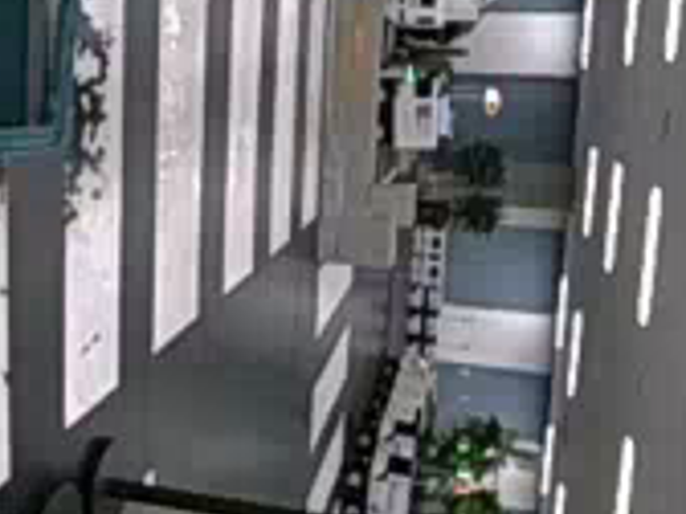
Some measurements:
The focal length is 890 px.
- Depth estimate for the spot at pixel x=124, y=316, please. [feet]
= 9.7
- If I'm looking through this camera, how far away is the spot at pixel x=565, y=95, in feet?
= 48.3
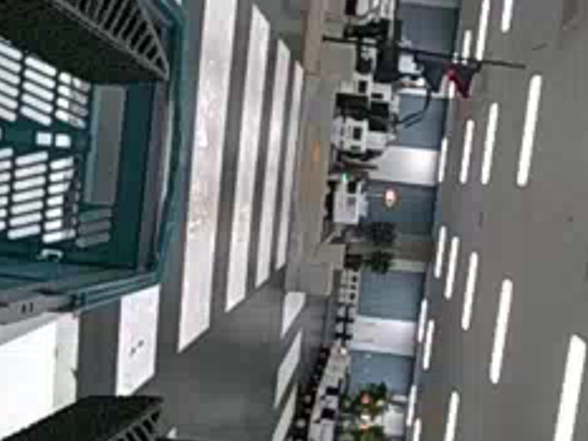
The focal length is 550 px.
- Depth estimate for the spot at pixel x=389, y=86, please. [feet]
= 32.8
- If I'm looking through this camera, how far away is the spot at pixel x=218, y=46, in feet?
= 11.0
